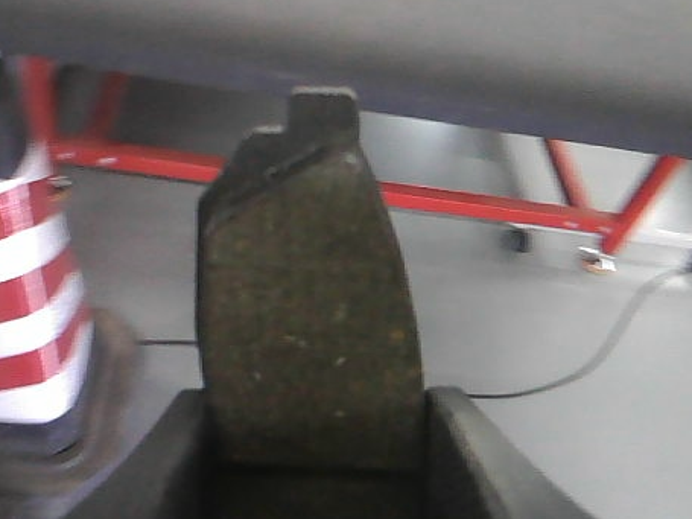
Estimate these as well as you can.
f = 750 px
The distance from the camera to the surface at (458, 40) is 0.791m.
The distance from the camera to the surface at (342, 47) is 0.767m.
The distance from the camera to the surface at (19, 63) is 0.884m.
The distance from the camera to the surface at (57, 420) is 1.187m.
